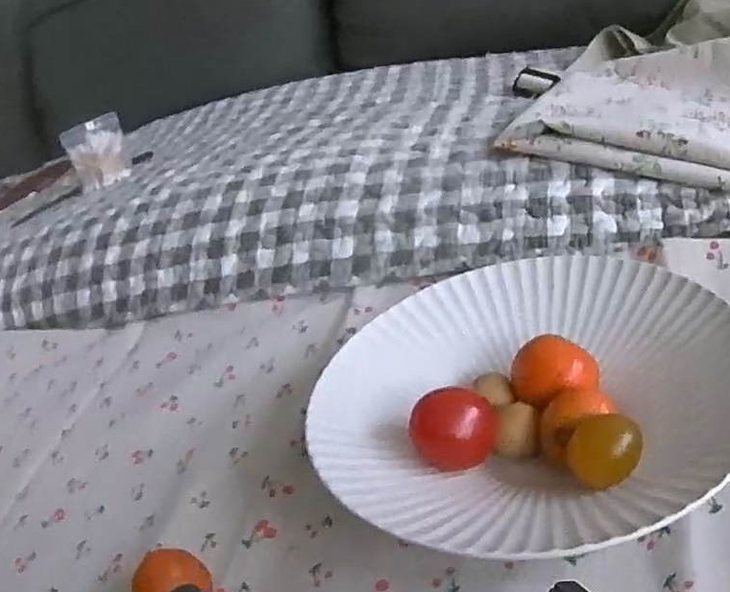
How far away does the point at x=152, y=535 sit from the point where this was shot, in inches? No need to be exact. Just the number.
14
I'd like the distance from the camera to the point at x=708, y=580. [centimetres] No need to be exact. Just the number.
24
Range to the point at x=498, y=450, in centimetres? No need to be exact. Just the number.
32
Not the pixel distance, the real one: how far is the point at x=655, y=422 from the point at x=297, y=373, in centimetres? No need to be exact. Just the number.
23
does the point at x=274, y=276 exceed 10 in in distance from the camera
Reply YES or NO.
YES
